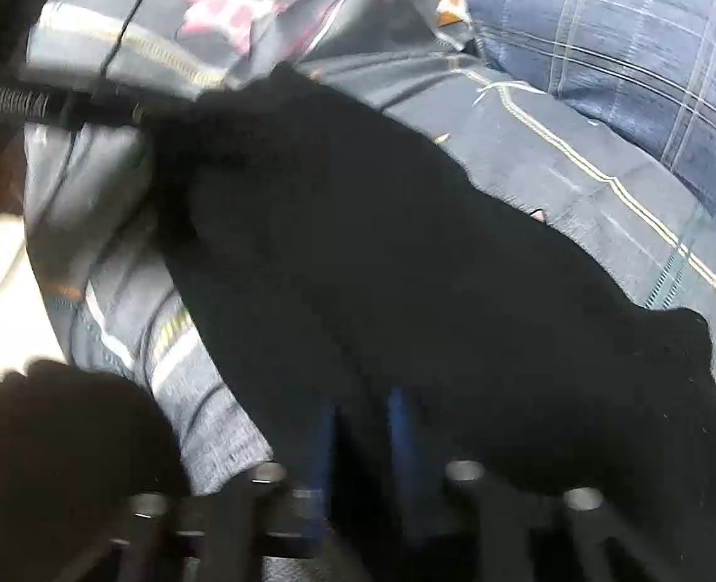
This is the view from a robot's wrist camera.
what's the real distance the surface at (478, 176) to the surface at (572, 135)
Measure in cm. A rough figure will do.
14 cm.
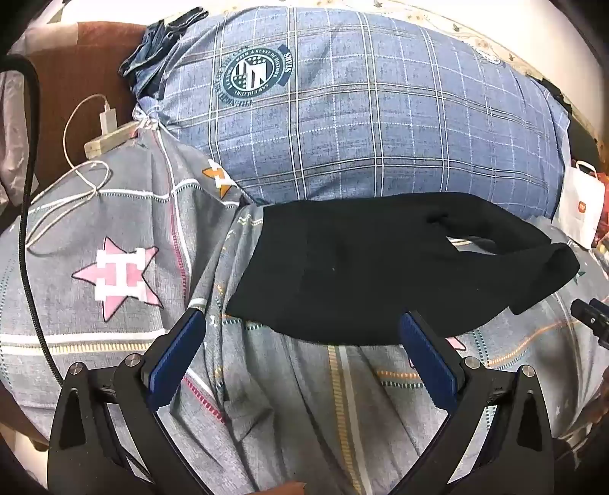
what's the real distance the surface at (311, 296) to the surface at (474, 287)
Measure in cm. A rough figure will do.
19 cm.
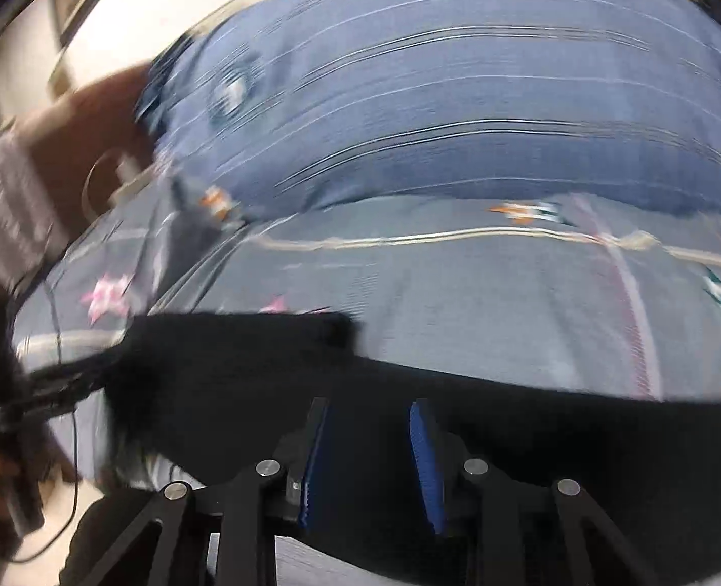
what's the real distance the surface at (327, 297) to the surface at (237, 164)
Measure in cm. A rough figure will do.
39 cm.
